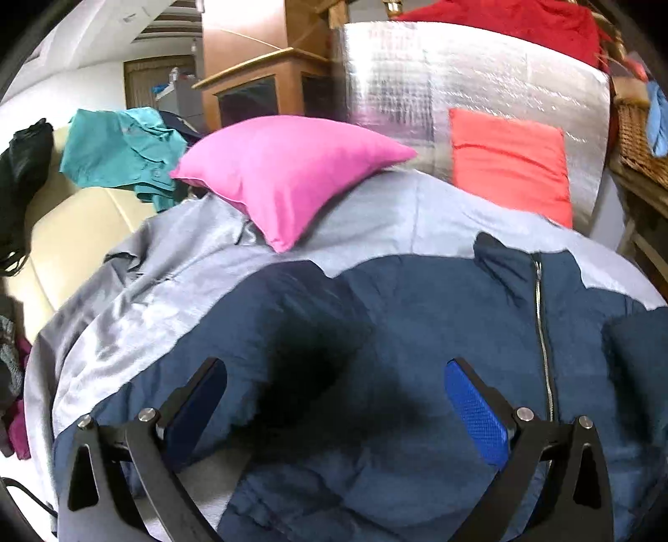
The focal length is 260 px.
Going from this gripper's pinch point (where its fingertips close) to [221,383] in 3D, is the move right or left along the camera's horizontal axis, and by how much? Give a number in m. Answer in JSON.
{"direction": "left", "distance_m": 0.049}

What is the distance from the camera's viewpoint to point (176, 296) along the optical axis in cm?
33.3

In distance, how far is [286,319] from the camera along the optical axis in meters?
0.171

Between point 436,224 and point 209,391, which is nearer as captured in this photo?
point 209,391

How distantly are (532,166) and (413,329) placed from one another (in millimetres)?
659

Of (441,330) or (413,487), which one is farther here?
(441,330)

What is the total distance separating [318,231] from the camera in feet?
1.487

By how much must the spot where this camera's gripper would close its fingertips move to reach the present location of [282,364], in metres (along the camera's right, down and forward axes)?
(-0.031, 0.013, 0.017)

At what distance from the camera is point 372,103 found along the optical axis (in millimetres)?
697

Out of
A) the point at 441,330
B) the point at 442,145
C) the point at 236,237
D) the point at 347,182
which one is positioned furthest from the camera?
the point at 442,145

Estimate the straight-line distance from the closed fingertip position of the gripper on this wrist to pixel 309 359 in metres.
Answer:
0.052

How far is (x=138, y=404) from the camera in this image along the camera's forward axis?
162 millimetres

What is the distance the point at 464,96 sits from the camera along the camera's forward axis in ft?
1.837

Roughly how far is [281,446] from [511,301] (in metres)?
0.268

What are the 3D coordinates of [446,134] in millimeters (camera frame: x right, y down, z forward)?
(370, -497, 671)

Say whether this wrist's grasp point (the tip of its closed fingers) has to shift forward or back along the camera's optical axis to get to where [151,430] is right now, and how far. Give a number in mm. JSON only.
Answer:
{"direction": "back", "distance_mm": 76}

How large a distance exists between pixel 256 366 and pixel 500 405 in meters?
0.121

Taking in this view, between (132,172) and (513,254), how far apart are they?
73.8cm

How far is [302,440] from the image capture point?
6.12 inches

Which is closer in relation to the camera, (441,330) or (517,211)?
(441,330)

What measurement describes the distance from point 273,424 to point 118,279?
415mm

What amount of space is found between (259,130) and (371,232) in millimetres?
271

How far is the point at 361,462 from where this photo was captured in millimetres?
142

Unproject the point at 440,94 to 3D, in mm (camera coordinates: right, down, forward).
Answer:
(340, -610, 588)

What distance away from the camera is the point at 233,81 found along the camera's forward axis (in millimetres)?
594

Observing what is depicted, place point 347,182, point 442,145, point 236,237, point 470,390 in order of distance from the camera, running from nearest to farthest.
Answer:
1. point 470,390
2. point 347,182
3. point 236,237
4. point 442,145

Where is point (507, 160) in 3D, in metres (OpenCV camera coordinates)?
(0.479, -0.344, 0.519)
